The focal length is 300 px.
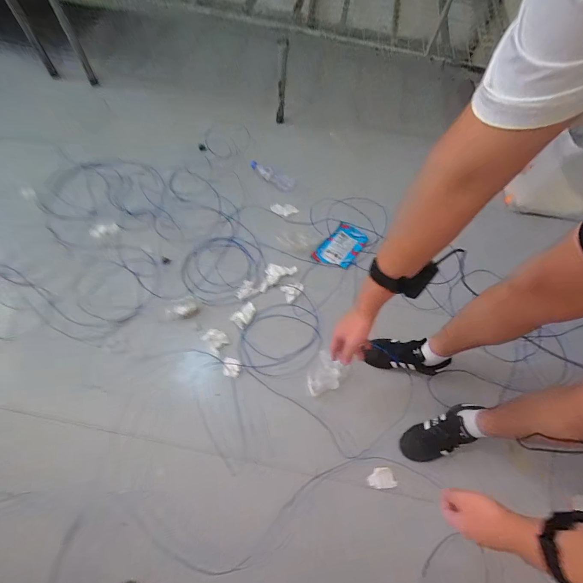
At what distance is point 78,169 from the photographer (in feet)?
4.390

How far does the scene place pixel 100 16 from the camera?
141.1cm

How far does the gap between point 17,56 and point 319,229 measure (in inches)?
76.37

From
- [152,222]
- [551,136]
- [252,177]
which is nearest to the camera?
[551,136]

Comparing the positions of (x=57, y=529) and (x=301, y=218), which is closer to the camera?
(x=57, y=529)

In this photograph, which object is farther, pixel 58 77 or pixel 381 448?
pixel 58 77

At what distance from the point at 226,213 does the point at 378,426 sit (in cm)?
101.4

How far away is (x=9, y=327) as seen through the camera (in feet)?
3.347

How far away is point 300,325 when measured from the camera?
3.509 feet

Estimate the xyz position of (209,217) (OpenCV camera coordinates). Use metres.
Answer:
(-0.352, -0.317, 1.277)

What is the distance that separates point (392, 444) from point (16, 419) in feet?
3.736

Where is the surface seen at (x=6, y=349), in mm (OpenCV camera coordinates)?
(-916, 185, 956)

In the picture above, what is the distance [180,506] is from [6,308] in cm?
89.9

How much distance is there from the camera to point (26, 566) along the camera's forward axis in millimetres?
712

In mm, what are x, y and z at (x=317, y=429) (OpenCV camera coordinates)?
(81, 431, 929)

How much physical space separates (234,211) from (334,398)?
87.5 cm

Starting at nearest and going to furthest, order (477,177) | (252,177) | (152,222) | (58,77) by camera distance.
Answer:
(477,177) < (152,222) < (252,177) < (58,77)

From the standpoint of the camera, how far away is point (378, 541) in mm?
840

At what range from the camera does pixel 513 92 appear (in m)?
0.245

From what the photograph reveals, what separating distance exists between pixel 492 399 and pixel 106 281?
1466 millimetres

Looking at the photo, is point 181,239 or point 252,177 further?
point 252,177

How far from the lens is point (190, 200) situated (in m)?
1.319

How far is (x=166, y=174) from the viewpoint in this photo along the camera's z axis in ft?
4.582
